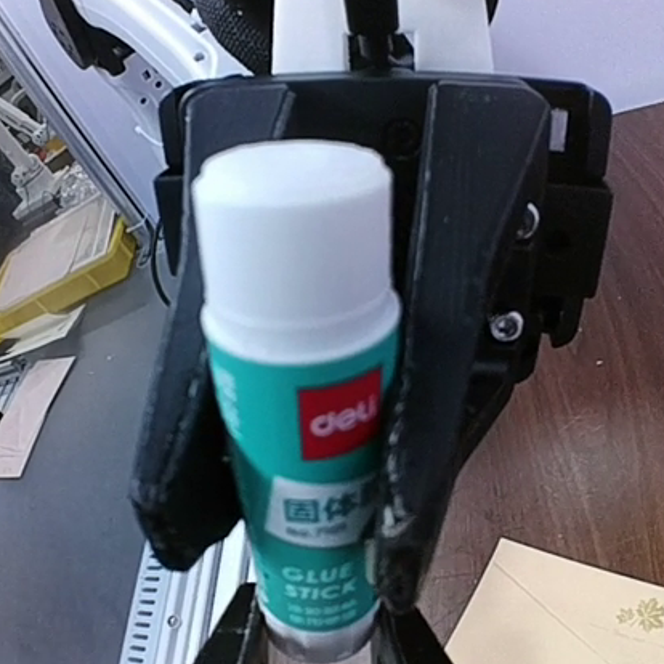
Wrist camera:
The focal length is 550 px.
Would the gold maple-leaf seal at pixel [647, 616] appear on the right or left if this photo were shown unmirrored?
=> right
On a round trip from its current spot to the gold maple-leaf seal and back, does the gripper's return leg head left in the camera view?
=> yes
